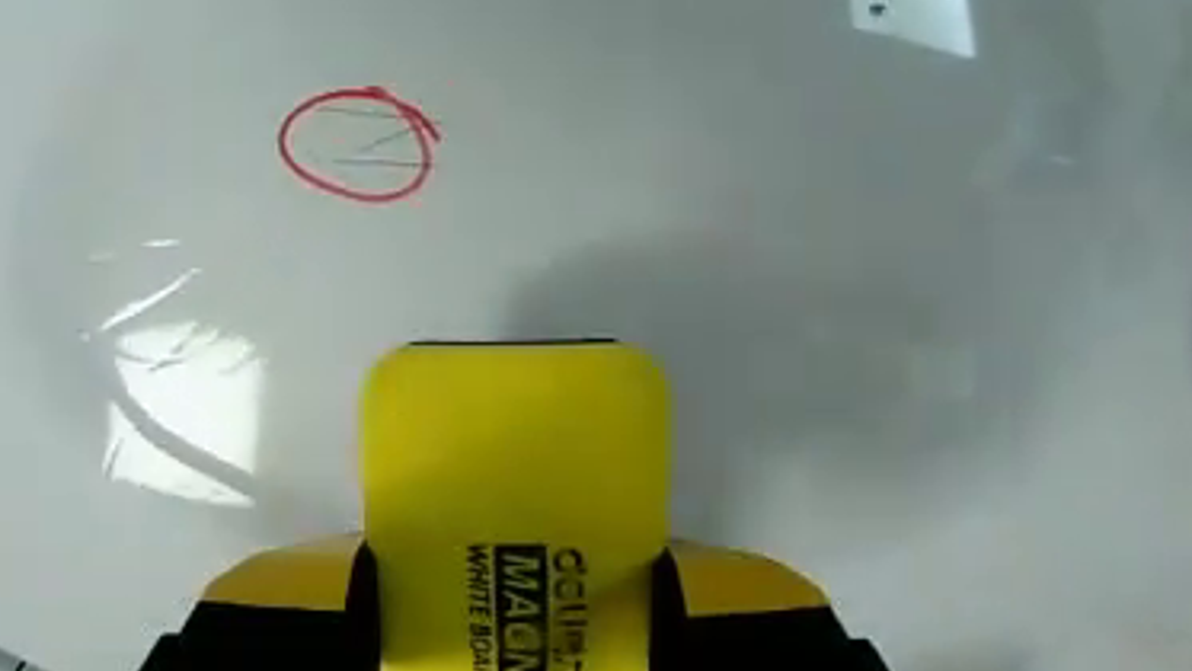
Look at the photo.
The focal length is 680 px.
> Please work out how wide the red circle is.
About 2.9 centimetres
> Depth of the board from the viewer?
About 16.7 centimetres
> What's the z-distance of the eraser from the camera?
About 9.4 centimetres
